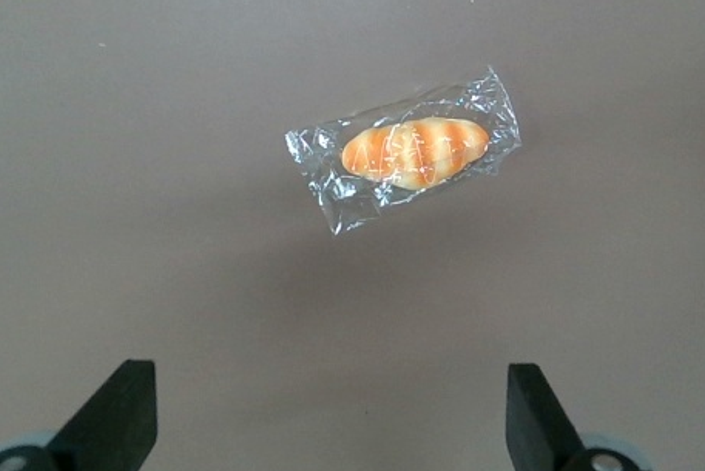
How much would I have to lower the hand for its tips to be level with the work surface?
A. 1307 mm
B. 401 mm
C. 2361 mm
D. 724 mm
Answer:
B
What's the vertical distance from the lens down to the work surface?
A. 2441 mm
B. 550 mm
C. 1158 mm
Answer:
B
